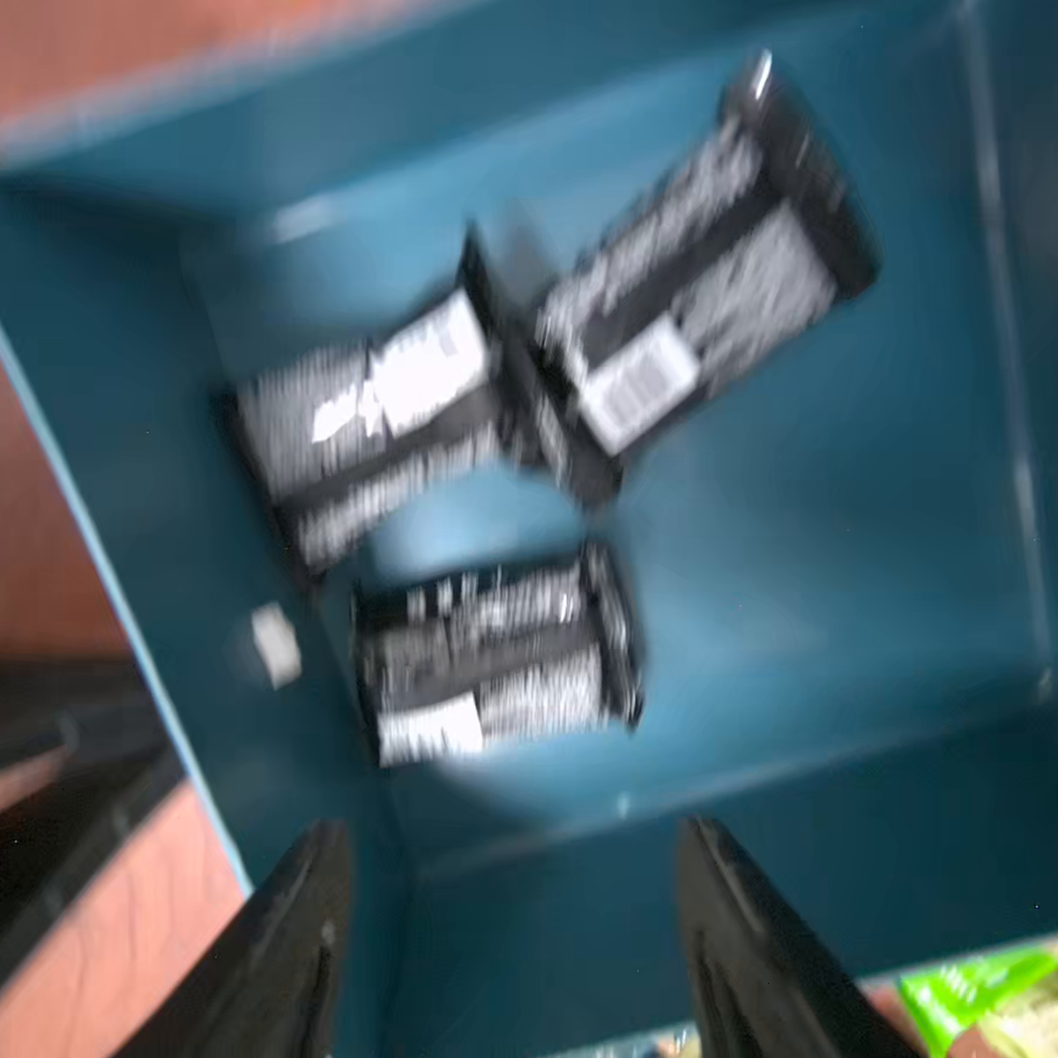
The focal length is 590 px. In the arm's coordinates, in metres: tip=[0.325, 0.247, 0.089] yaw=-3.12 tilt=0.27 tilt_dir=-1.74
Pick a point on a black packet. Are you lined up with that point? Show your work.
Black packet: at (502, 651)
Where the gripper would land: (515, 684)
Error right in the image ≈ -0.004 m
Error up in the image ≈ 0.008 m
Image right, in the arm's axes = (cos(yaw), sin(yaw)) = (cos(-3.12), sin(-3.12)) = (-1.000, -0.022)
Image up, in the arm's axes = (-sin(yaw), cos(yaw)) = (0.022, -1.000)
Move = error right × image right + error up × image up = -0.004 × (-1.000, -0.022) + 0.008 × (0.022, -1.000) = (0.004, -0.008) m
Goal = tip + move = (0.325, 0.247) + (0.004, -0.008) = (0.329, 0.239) m
Distance to move = √(0.004² + (-0.008)²) = 0.009 m
Lined up (within 0.02 m)? 0.009 < 0.02, so yes
